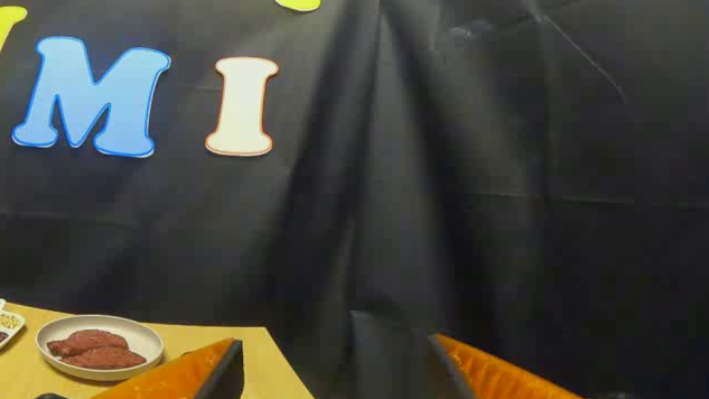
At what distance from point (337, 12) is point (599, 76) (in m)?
0.878

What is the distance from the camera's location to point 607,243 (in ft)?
1.553

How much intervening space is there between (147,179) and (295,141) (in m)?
0.395

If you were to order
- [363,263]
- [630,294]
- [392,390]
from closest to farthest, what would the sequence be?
[630,294]
[392,390]
[363,263]

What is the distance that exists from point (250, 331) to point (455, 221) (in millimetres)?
485

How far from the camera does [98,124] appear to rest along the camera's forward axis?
682mm

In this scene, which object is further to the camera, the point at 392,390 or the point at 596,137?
the point at 392,390

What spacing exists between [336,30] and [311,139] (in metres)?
0.438

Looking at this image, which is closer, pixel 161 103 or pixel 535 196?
pixel 535 196

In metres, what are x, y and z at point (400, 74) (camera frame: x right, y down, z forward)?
(0.131, -0.401, 0.971)

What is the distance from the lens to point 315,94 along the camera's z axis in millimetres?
986

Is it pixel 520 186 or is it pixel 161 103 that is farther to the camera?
pixel 161 103

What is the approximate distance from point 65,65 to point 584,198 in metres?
1.138

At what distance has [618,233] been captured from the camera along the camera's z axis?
0.459m

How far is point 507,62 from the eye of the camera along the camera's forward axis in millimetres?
677

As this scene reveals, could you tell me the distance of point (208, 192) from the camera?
32.49 inches

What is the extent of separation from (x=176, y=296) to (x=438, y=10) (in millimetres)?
1081

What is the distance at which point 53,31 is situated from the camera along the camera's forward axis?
0.587 m

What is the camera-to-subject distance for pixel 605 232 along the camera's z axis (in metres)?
0.480

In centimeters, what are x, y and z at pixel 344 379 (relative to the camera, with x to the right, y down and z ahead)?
(-2.1, 53.6, 84.9)

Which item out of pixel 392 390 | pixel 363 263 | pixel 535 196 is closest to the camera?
pixel 535 196

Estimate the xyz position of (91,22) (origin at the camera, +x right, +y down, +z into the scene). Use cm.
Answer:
(-66.7, -52.3, 65.2)

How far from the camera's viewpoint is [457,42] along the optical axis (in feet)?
2.647
